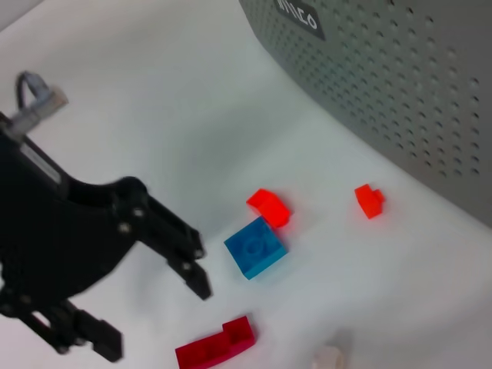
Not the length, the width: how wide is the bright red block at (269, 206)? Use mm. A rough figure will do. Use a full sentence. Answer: To grasp the bright red block at (269, 206), the gripper must open about 17 mm.
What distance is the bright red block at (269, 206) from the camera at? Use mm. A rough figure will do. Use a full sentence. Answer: In camera coordinates, the bright red block at (269, 206) has a depth of 319 mm.
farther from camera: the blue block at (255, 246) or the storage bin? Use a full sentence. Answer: In this photo, of the blue block at (255, 246) and the storage bin, the more distant one is the blue block.
